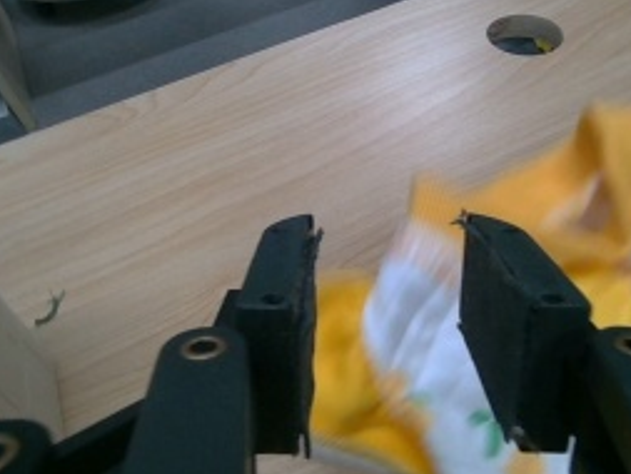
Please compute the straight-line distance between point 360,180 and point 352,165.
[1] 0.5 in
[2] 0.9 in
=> 1
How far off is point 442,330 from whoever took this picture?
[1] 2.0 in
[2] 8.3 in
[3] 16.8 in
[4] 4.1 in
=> 2
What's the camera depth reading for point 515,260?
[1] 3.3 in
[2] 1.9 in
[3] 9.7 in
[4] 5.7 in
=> 1
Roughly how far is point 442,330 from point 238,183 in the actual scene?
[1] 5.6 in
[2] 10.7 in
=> 1
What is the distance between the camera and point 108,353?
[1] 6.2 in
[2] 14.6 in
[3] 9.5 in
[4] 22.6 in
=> 3
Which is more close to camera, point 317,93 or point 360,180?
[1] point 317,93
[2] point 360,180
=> 2
